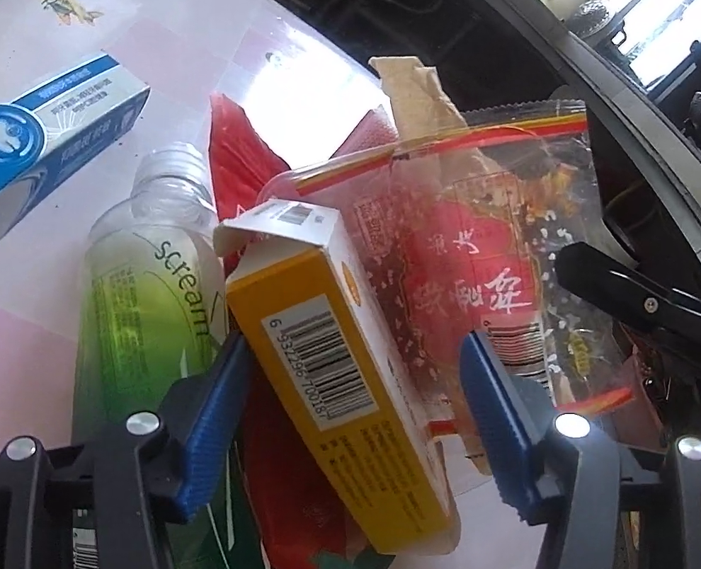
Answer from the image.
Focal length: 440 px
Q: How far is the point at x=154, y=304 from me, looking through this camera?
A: 12.5 cm
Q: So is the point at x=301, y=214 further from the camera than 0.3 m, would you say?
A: no
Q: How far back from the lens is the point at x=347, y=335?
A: 11.3 cm
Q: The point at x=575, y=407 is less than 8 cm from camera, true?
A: no
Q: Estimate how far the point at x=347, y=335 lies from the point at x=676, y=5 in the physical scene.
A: 199.6 cm
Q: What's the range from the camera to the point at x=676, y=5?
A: 111.0 cm
